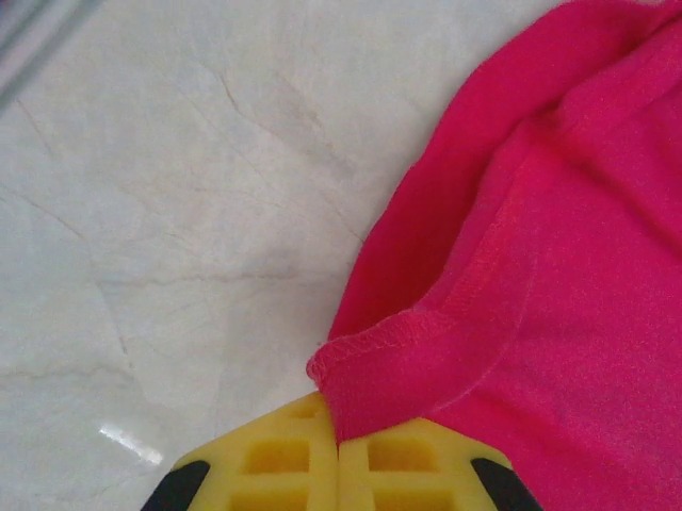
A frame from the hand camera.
Of the two, the spot at 276,444 and the spot at 393,34, the farther is the spot at 393,34.
The range from the camera to the spot at 331,293 is 24 centimeters.
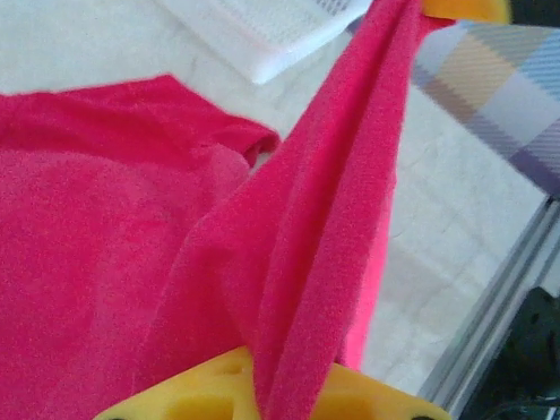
Of the two, the spot at 24,170 and the spot at 223,416, the farther is the spot at 24,170.
The range from the camera to the spot at 414,336 is 47 centimeters.
